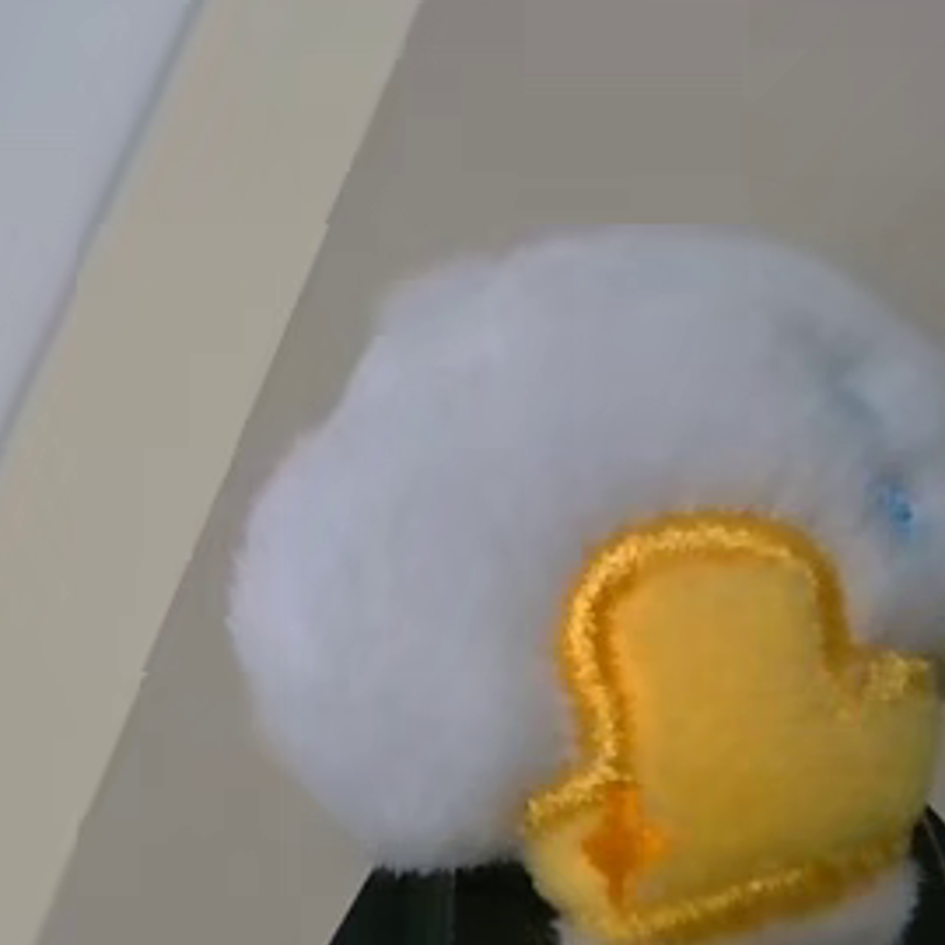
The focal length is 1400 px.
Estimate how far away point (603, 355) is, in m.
0.067
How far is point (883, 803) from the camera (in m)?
0.064
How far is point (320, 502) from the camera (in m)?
0.068
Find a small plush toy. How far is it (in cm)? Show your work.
Location: (621, 589)
Endpoints: (249, 682), (910, 864)
Size in the image = sqrt((910 - 249)^2 + (864 - 682)^2) = 686 px
Actual size ≈ 3.3 cm
Distance = focal length * actual size / size in the image = 1400 * 3.3 / 686 = 6.7 cm
